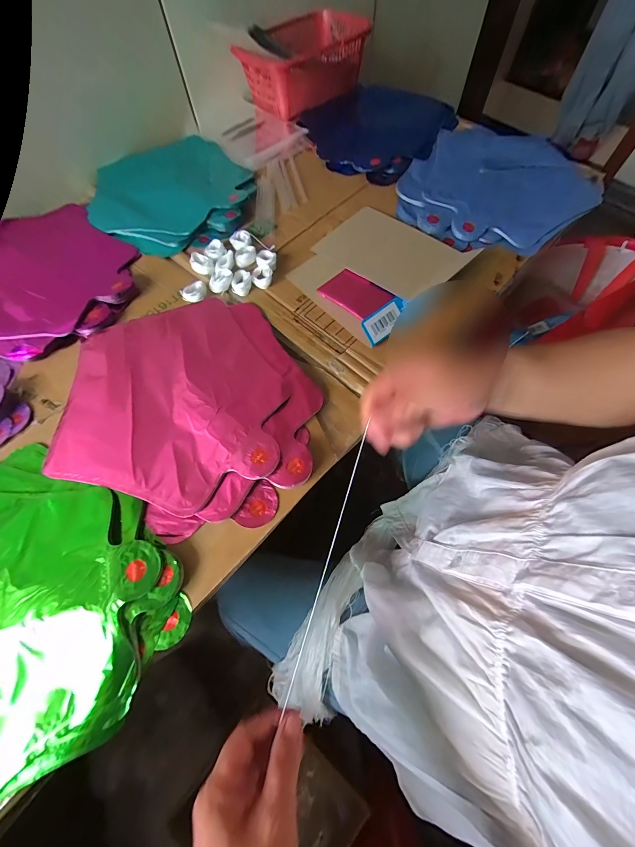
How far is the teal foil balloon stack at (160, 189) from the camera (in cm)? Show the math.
Opposite edges: (92, 224), (251, 172)
True span ≈ 24.8 cm
Apparent span = √((251 − 92)² + (224 − 172)²) = 167 px
Focal length ≈ 320 px
Depth = focal length × true span / apparent span = 320 × 24.8 / 167 = 47.5 cm
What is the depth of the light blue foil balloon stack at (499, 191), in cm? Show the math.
Opposite edges: (405, 172), (596, 207)
True span ≈ 28.0 cm
Apparent span = √((596 − 405)² + (207 − 172)²) = 194 px
Depth = focal length × true span / apparent span = 320 × 28.0 / 194 = 46.2 cm
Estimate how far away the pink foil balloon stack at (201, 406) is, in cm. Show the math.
Opposite edges: (43, 464), (313, 464)
True span ≈ 27.5 cm
Apparent span = 313 − 43 = 270 px
Depth = focal length × true span / apparent span = 320 × 27.5 / 270 = 32.6 cm
